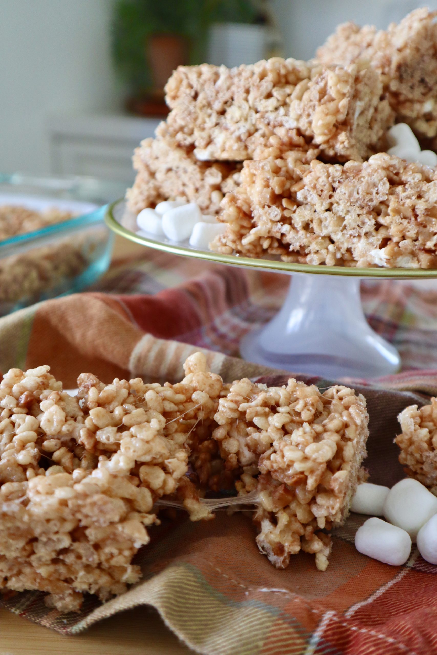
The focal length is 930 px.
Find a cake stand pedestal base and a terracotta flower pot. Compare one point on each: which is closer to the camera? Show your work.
Cake stand pedestal base: pixel (322, 332), depth ≈ 62.5 cm
Terracotta flower pot: pixel (165, 57), depth ≈ 141.0 cm
Compare the depths: 62.5 < 141.0
Answer: cake stand pedestal base
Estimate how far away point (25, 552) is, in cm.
41.1
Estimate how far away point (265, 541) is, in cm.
44.5
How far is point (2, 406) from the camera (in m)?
0.44
